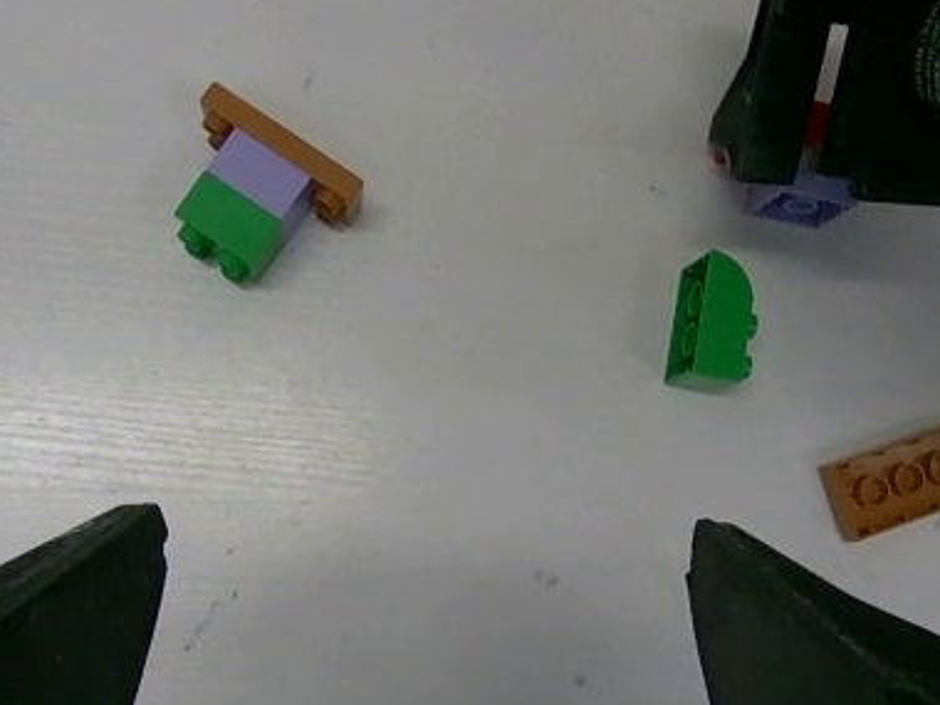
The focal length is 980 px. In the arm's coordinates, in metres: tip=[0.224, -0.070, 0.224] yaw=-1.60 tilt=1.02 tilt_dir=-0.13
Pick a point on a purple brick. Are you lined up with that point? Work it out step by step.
Purple brick: pixel (265, 176)
Going straight down, the gripper lands at: (355, 544)
Gap right in the image ≈ -0.035 m
Gap up in the image ≈ 0.127 m
Image right, in the arm's axes = (cos(yaw), sin(yaw)) = (cos(-1.60), sin(-1.60)) = (-0.029, -1.000)
Image up, in the arm's axes = (-sin(yaw), cos(yaw)) = (1.000, -0.029)
Move = gap right × image right + gap up × image up = -0.035 × (-0.029, -1.000) + 0.127 × (1.000, -0.029) = (0.128, 0.031) m
Goal = tip + move = (0.224, -0.070) + (0.128, 0.031) = (0.352, -0.039) m
Distance to move = √(0.128² + 0.031²) = 0.132 m
Lined up (within 0.02 m)? 0.132 ≥ 0.02, so no
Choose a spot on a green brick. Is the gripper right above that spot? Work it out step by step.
Green brick: pixel (716, 320)
Going straight down, the gripper lands at: (355, 544)
Gap right in the image ≈ 0.129 m
Gap up in the image ≈ 0.083 m
Image right, in the arm's axes = (cos(yaw), sin(yaw)) = (cos(-1.60), sin(-1.60)) = (-0.029, -1.000)
Image up, in the arm's axes = (-sin(yaw), cos(yaw)) = (1.000, -0.029)
Move = gap right × image right + gap up × image up = 0.129 × (-0.029, -1.000) + 0.083 × (1.000, -0.029) = (0.079, -0.131) m
Goal = tip + move = (0.224, -0.070) + (0.079, -0.131) = (0.303, -0.201) m
Distance to move = √(0.079² + (-0.131)²) = 0.153 m
Lined up (within 0.02 m)? 0.153 ≥ 0.02, so no
